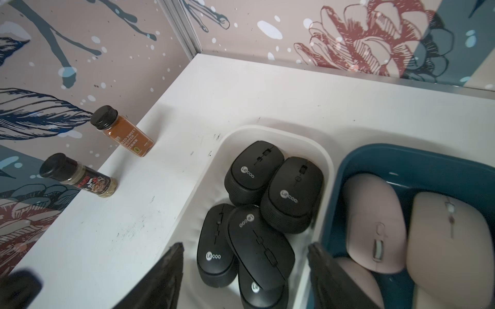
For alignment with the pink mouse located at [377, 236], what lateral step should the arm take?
14.3 cm right
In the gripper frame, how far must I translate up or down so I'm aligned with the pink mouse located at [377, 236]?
7.3 cm down
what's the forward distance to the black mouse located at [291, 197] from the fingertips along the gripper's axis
9.4 cm
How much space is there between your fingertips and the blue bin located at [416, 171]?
23.2 cm
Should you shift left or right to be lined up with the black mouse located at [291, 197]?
right
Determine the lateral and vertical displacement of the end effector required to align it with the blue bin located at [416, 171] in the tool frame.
20.2 cm right, 2.2 cm down
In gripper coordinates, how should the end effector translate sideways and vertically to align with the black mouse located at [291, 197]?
5.1 cm right, 4.4 cm down
